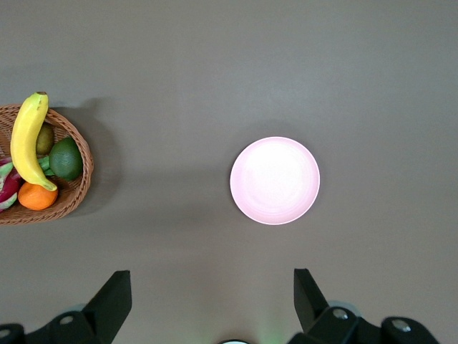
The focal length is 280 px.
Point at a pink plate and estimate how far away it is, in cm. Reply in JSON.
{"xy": [275, 181], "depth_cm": 62.3}
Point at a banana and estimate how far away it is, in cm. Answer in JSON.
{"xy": [26, 140], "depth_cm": 52.7}
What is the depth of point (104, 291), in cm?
12.4
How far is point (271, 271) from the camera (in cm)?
66.8
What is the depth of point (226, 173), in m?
0.629
